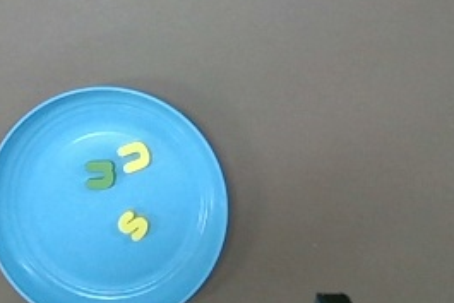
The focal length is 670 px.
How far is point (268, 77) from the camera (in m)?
0.55
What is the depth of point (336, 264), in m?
0.55
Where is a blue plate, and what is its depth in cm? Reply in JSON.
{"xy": [107, 187], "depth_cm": 55.1}
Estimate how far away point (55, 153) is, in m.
0.56
